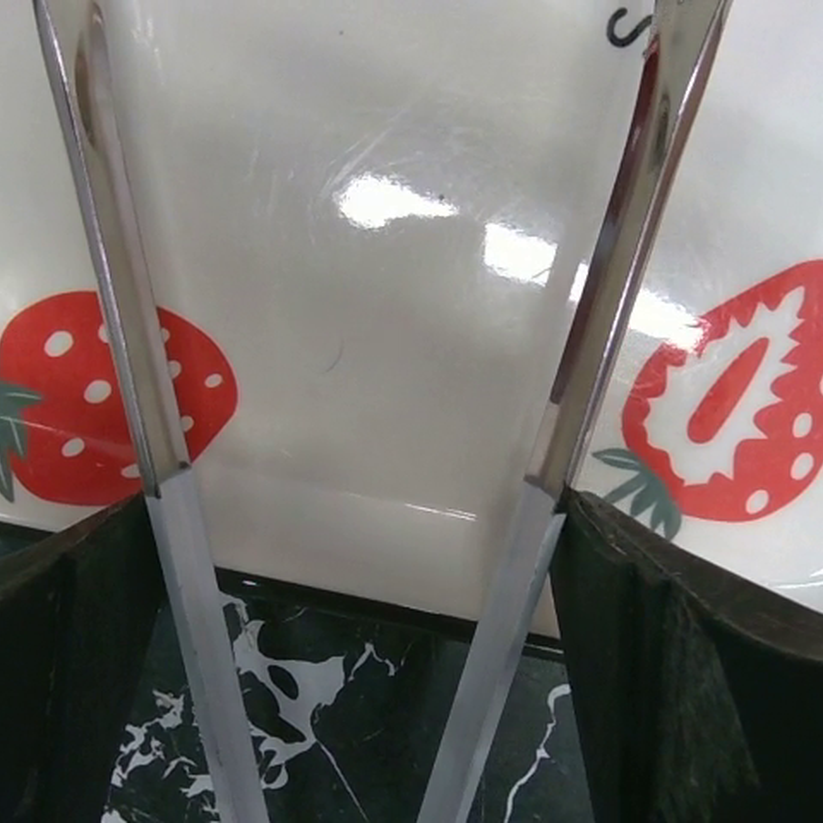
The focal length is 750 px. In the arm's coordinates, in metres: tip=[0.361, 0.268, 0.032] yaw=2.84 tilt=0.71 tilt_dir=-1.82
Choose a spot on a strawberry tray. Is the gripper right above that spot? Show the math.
Strawberry tray: at (355, 206)
Going straight down, the gripper lands at: (361, 487)
Offset right in the picture: about -0.001 m
Offset up in the picture: about 0.059 m
Picture right, in the arm's axes = (cos(yaw), sin(yaw)) = (cos(2.84), sin(2.84)) = (-0.955, 0.297)
Picture up, in the arm's axes = (-sin(yaw), cos(yaw)) = (-0.297, -0.955)
Move = offset right * picture right + offset up * picture up = -0.001 * (-0.955, 0.297) + 0.059 * (-0.297, -0.955) = (-0.017, -0.057) m
Goal = tip + move = (0.361, 0.268) + (-0.017, -0.057) = (0.344, 0.211) m
Length of the move = sqrt((-0.017)^2 + (-0.057)^2) = 0.059 m
Lined up (within 0.02 m)? 0.059 >= 0.02, so no
